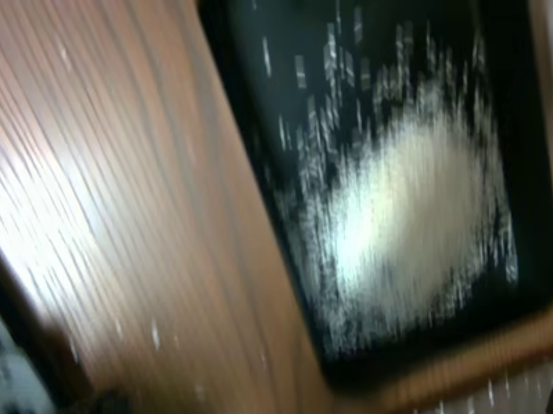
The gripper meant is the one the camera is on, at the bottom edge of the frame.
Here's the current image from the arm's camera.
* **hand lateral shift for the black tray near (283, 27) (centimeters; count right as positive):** -3
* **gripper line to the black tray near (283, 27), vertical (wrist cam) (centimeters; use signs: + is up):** 7
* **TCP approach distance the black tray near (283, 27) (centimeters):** 23
